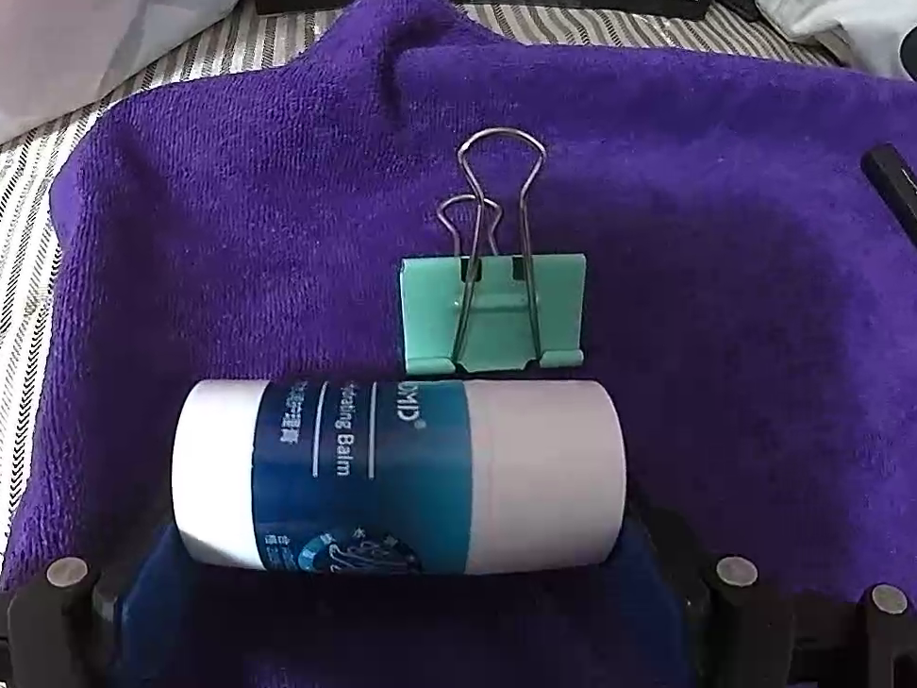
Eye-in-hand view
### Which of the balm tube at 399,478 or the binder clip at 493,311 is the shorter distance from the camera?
The balm tube.

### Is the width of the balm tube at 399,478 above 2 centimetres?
Yes.

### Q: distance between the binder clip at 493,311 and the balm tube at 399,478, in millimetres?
Roughly 51 millimetres.

